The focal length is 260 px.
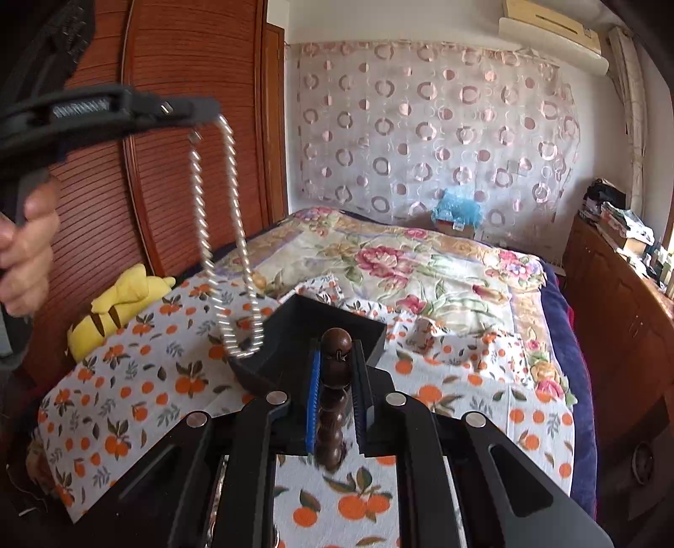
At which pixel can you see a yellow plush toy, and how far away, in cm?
[122,304], 53.8 cm

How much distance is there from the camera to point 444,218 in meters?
1.745

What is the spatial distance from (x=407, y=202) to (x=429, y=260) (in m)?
1.009

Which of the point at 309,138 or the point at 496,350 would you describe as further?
the point at 309,138

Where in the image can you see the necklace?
(229, 236)

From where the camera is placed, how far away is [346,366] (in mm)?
110

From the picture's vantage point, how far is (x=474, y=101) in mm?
1295

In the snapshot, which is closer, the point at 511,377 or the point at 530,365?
the point at 511,377

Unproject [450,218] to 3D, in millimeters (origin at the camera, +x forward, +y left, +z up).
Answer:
(1720, -834, 476)

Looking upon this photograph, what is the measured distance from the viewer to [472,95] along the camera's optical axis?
1.279 metres

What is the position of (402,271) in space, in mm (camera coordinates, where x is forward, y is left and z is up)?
(1033, -269, 53)

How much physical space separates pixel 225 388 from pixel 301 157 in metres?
2.223

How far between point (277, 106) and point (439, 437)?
7.935 feet

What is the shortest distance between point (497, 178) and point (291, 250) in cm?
157.2

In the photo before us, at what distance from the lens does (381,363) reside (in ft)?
1.006

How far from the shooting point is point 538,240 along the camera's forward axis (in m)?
1.533

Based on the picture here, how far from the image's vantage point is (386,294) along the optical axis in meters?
0.899

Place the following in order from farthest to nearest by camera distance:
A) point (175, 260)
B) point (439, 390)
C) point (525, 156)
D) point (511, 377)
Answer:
point (525, 156)
point (175, 260)
point (511, 377)
point (439, 390)

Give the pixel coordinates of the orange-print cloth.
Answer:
[126, 405]

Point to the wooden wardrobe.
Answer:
(168, 169)

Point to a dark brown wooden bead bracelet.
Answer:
(335,401)

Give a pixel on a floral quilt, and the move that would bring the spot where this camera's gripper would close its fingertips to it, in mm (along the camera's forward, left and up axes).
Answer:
(399, 270), offset (903, -259, 93)

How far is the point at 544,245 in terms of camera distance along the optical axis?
152.0 cm
